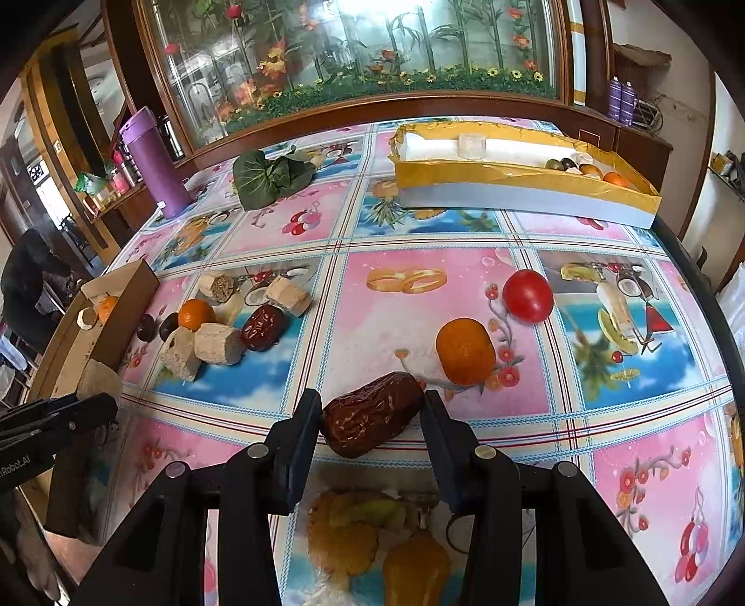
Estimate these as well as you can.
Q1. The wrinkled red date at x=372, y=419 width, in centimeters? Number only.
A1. 2.4

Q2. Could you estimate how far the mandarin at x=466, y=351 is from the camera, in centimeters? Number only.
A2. 12.5

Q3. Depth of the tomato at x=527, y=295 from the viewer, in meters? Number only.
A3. 0.141

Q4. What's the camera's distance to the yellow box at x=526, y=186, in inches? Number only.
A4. 7.8

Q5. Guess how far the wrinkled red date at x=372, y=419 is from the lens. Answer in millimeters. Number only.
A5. 101

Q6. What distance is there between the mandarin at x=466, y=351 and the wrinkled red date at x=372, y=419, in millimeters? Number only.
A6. 54

